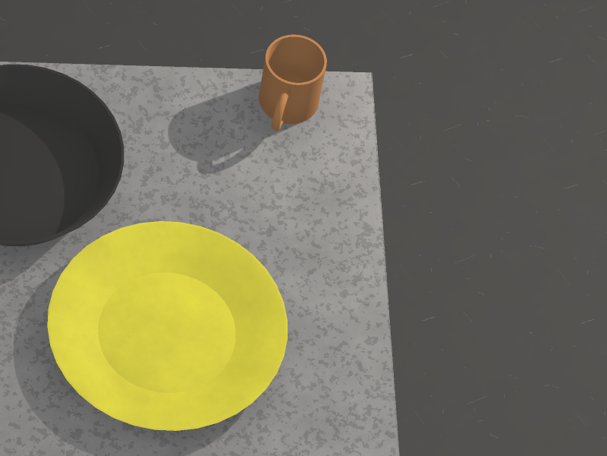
Which is nearest the camera out of point column 164, row 305 and point column 37, row 8?
point column 164, row 305

Which is nearest the camera out of point column 248, row 64 and point column 75, row 453?
point column 75, row 453

Camera-to-mug at column 292, row 80 range? [feet] Just the number.
9.5

Depth estimate for the plate at column 167, row 325, please. [feet] Just the number.
8.9

Give me the depth of point column 218, row 294. [feet] Just the number.
9.0

How far into the scene is point column 44, row 78, counting from the camera? [feet] Just the number.
9.3

What's the depth of point column 105, row 413 in this frame? [feet] Just the number.
8.6

how far is point column 248, row 64 from the mug at column 292, row 80 in real life
[feet] Just the number.
3.3

